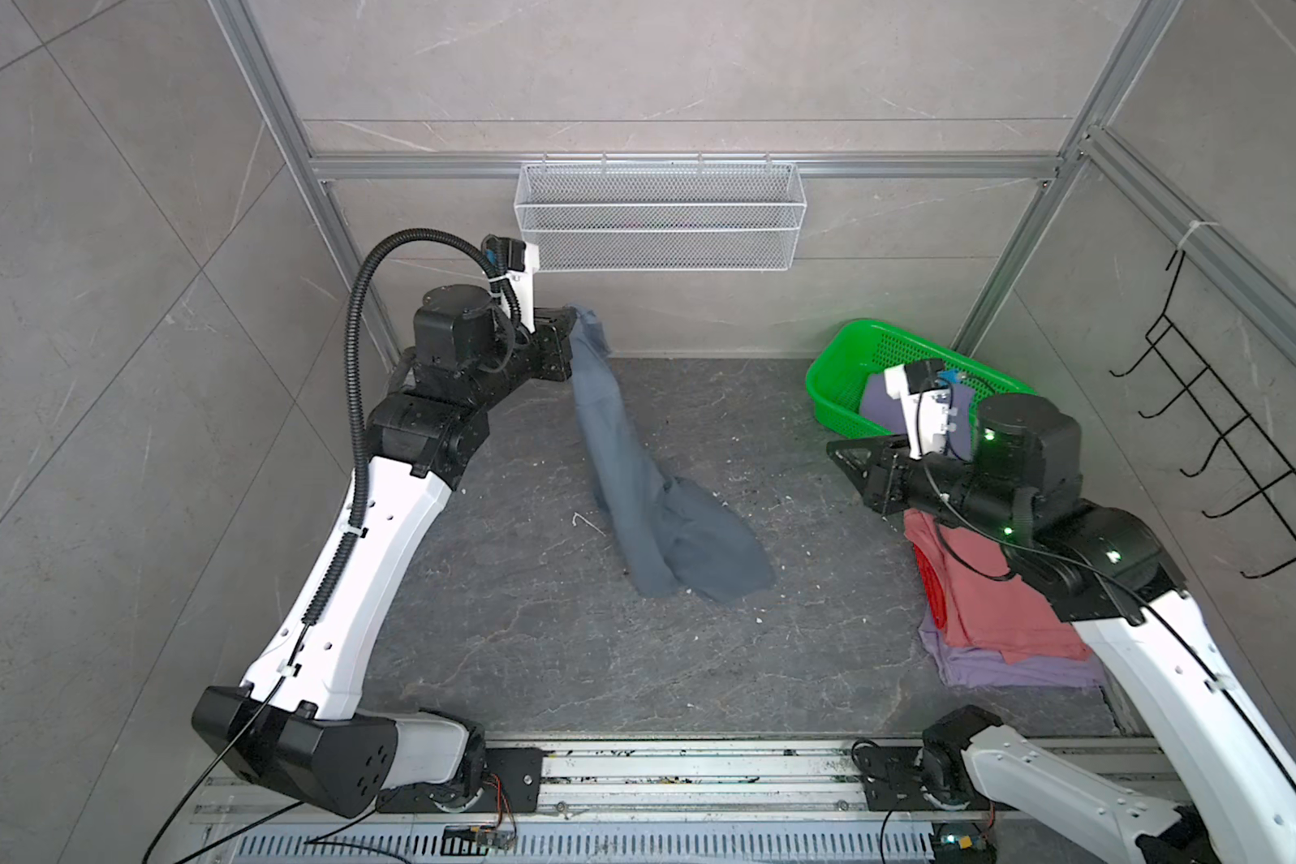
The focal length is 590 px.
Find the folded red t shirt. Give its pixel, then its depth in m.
(928, 570), 0.888 m
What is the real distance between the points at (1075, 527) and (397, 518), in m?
0.502
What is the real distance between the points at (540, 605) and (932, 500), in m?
0.603
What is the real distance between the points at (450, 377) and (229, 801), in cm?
67.8
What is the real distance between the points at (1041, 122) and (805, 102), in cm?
36.8
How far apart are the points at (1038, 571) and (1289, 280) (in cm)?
51.3
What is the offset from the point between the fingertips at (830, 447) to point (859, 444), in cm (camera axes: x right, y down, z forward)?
1.3, -0.6, -5.4
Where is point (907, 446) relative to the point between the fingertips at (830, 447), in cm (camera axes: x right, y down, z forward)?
4.1, -0.7, -10.0
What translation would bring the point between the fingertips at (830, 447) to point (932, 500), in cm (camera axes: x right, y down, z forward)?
5.7, 4.0, -11.6
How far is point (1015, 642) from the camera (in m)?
0.804
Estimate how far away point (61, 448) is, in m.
0.566
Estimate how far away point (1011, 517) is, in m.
0.482
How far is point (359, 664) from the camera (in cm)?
42.2
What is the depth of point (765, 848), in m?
0.711
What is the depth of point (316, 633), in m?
0.404
